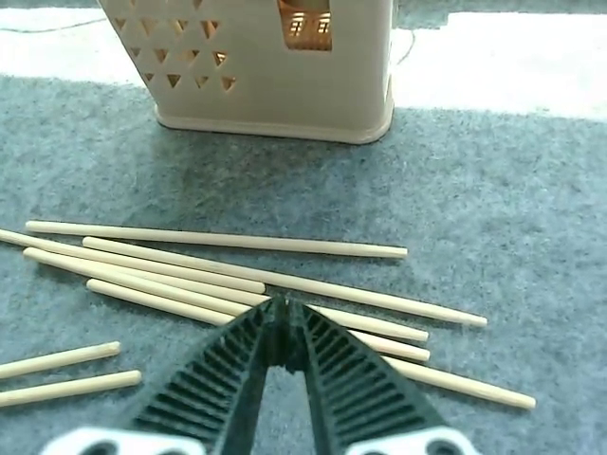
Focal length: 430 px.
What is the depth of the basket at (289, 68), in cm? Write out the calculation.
Actual size ≈ 13.1 cm
Edges: (138, 71), (389, 71)
Size in pixels = 389 - 138 = 251 px
Depth = focal length * actual size / size in pixels = 430 * 13.1 / 251 = 22.4 cm
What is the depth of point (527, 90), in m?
0.249
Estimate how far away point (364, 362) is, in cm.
9.7
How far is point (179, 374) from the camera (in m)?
0.091
